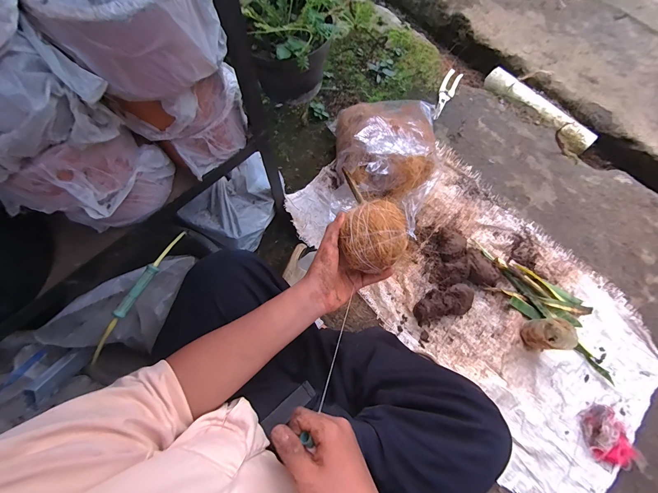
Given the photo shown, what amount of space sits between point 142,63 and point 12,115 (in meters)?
0.11

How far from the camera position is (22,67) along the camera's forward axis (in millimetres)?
244

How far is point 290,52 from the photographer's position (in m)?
0.51

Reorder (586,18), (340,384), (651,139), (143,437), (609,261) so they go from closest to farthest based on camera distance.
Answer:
(143,437) < (340,384) < (609,261) < (651,139) < (586,18)

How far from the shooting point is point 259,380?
43.1 cm

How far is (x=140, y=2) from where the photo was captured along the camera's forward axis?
0.798 feet

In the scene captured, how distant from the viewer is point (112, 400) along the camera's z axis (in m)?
0.32

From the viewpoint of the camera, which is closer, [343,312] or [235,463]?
[235,463]

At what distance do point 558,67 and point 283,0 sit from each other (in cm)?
96.9

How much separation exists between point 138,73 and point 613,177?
1.17m

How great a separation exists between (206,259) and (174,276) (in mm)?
62

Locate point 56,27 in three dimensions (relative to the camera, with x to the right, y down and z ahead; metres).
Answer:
(-0.221, -0.177, 0.244)

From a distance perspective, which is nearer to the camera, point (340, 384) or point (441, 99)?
point (340, 384)

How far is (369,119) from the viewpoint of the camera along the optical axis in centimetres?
72.8

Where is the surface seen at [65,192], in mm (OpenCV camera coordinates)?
(-296, -60, 338)

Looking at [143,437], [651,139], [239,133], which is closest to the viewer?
[143,437]

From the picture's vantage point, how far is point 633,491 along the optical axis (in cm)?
63.2

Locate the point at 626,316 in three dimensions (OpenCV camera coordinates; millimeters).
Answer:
(740, 174, 747)

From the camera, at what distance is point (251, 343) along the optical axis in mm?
381

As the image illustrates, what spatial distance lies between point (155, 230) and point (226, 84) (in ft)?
0.84

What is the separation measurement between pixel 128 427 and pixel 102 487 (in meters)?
0.06

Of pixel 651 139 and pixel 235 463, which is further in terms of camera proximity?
pixel 651 139

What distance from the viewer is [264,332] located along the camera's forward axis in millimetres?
381
